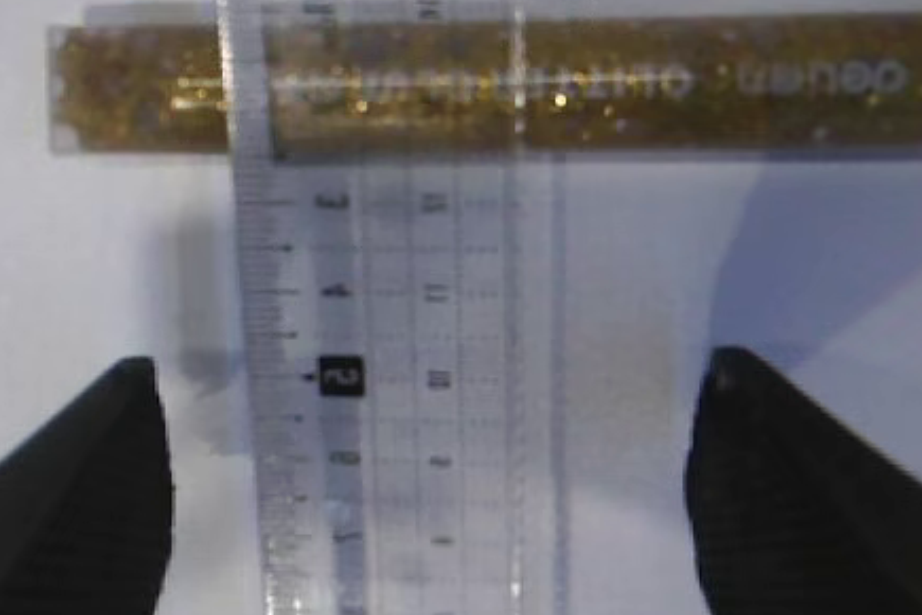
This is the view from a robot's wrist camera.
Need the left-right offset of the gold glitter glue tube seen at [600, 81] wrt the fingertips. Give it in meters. right 0.018
